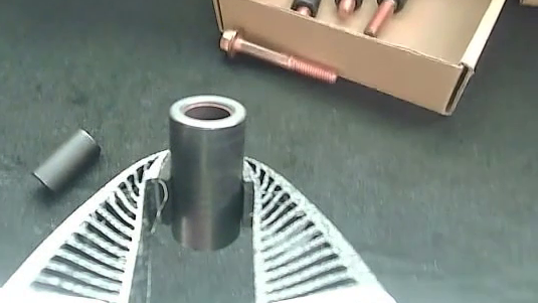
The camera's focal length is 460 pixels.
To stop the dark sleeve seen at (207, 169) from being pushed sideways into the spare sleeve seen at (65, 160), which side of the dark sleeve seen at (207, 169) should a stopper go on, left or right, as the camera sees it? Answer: left
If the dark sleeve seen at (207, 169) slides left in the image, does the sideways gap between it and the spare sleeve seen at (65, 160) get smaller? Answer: yes
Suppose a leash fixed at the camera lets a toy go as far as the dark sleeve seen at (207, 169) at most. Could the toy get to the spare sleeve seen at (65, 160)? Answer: no
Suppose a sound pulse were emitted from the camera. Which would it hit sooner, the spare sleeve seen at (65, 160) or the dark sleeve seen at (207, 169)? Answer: the dark sleeve
